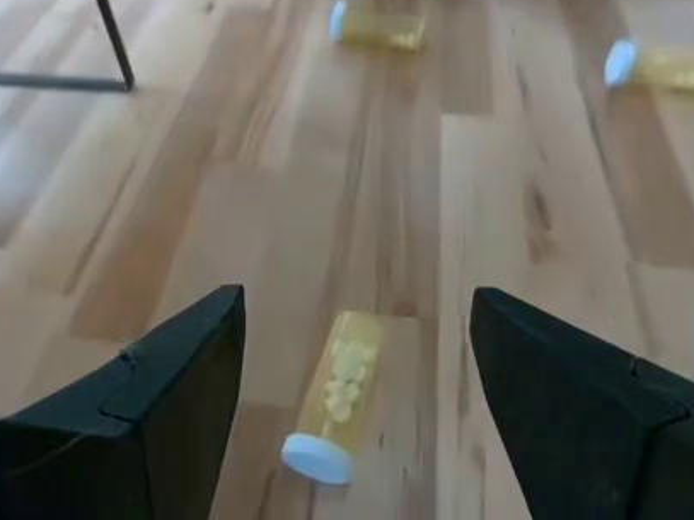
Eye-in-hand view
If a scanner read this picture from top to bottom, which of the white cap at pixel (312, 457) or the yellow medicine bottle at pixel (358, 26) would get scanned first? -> the yellow medicine bottle
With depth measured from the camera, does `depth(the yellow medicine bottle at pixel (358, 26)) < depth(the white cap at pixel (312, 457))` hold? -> no
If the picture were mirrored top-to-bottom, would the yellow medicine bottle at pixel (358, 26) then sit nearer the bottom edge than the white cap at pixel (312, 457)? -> yes
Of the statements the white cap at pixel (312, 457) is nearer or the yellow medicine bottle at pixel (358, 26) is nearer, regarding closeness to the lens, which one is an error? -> the yellow medicine bottle is nearer
